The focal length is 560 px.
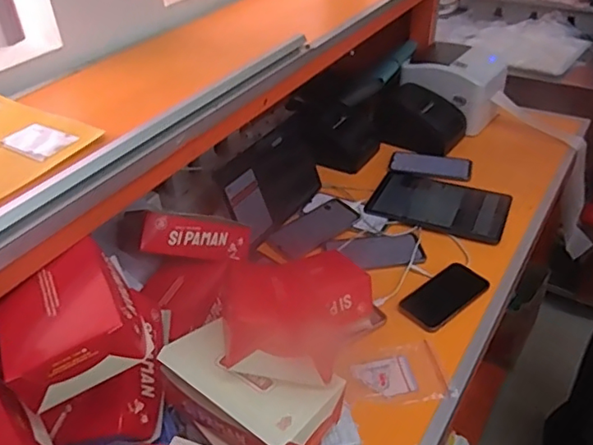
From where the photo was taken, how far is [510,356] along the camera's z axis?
1468 mm

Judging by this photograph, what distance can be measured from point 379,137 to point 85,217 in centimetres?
78.0

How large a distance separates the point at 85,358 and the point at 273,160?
0.652 meters

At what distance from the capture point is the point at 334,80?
1.484 metres

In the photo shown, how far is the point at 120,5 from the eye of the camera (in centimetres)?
94.8

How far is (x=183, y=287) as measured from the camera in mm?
834

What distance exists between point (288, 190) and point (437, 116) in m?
0.402

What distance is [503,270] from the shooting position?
0.913 m

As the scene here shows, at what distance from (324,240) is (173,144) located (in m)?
0.384

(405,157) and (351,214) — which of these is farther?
(405,157)

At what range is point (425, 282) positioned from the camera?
2.952 feet

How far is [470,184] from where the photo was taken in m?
1.142

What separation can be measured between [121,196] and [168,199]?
0.364 m

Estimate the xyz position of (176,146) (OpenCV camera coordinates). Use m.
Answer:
(-0.150, -0.095, 0.701)

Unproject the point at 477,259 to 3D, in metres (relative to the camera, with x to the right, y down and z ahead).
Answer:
(0.302, 0.062, 0.934)

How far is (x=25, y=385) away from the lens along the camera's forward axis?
1.651ft

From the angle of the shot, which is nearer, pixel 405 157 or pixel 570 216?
pixel 405 157

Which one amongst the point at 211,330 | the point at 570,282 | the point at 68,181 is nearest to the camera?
the point at 68,181

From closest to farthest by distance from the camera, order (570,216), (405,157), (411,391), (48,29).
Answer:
(411,391), (48,29), (405,157), (570,216)

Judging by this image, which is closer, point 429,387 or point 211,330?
point 211,330

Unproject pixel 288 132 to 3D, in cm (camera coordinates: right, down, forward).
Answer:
(-1.6, -18.3, 114.1)

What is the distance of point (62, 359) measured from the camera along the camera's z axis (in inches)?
19.97

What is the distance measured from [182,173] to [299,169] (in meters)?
0.242
